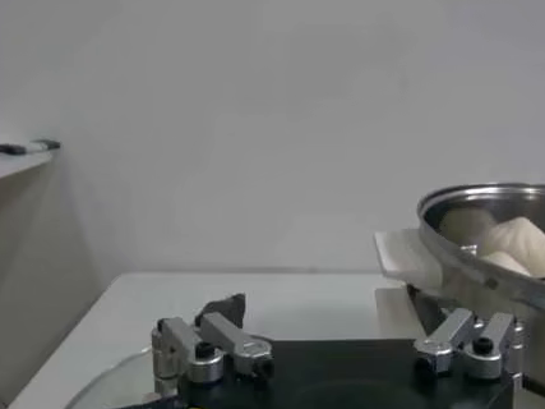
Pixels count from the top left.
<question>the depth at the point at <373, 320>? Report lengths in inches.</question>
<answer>Close to 23.1 inches.</answer>
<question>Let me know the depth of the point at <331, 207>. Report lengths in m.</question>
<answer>0.702 meters or so.</answer>
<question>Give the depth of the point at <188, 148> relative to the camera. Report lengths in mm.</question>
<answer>The point at <188, 148> sits about 681 millimeters away.</answer>
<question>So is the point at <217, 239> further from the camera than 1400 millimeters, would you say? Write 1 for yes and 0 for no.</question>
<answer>0</answer>
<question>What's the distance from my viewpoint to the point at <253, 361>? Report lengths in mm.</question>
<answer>The camera is 162 millimeters from the point at <253, 361>.</answer>
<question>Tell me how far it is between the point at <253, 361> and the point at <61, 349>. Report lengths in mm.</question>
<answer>Straight line: 472 millimeters.</answer>
